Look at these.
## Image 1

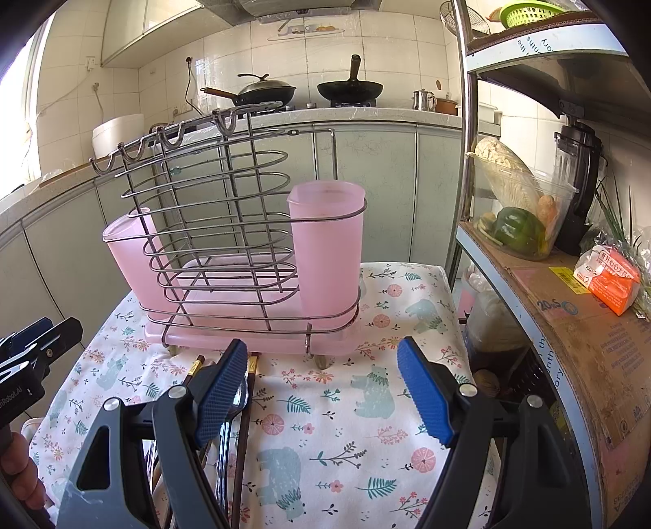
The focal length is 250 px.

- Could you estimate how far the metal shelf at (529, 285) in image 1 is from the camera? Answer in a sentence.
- That's 11.2 in.
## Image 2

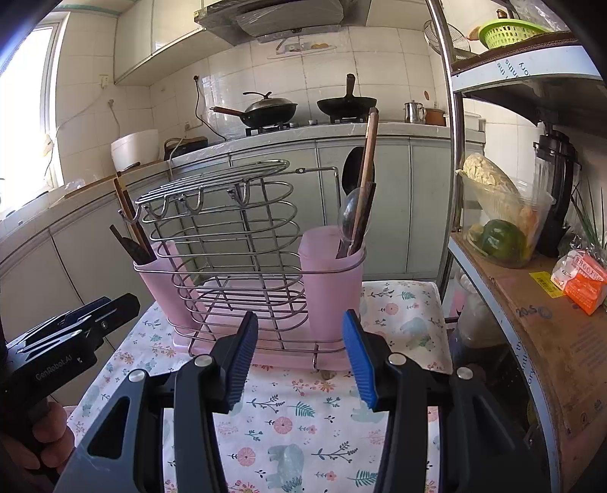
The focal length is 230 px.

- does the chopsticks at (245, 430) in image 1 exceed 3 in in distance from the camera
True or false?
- true
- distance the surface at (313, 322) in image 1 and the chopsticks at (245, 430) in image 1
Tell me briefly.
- About 4.9 in.
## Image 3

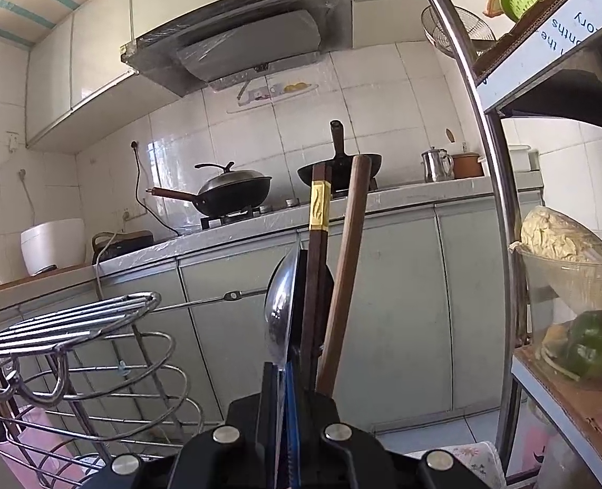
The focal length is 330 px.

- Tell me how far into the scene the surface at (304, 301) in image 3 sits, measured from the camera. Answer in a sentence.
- I'd say 4.9 in.
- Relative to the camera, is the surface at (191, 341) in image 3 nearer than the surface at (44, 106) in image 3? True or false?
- true
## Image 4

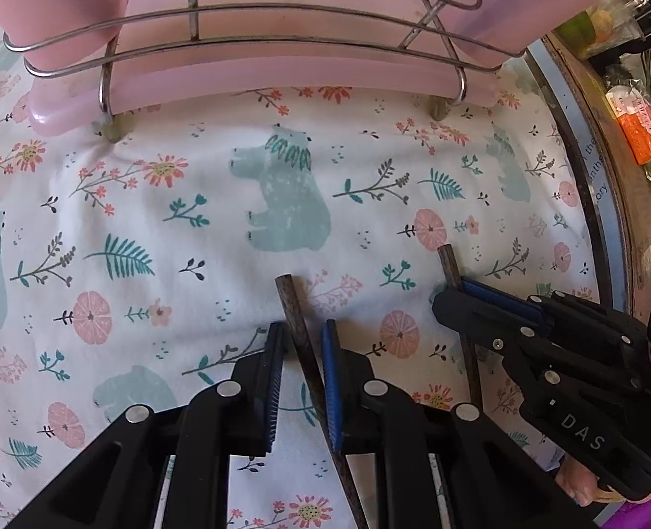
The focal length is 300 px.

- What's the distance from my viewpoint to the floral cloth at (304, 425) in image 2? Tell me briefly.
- About 8.1 in from the camera.
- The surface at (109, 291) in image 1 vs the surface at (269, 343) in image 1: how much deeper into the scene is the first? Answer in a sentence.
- That's about 18.2 in.
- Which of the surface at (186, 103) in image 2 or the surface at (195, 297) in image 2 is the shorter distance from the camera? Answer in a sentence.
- That would be the surface at (195, 297) in image 2.
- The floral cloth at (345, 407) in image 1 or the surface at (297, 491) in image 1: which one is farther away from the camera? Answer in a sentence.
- The farther one is the floral cloth at (345, 407) in image 1.
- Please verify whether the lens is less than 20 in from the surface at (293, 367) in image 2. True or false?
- true
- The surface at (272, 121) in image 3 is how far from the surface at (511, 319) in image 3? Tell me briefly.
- roughly 52.2 in
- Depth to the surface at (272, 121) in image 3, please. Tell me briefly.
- Estimated at 57.2 in.
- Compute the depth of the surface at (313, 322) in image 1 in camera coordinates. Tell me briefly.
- Roughly 9.4 in.
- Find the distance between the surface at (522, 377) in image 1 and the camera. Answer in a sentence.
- That's 18.2 in.
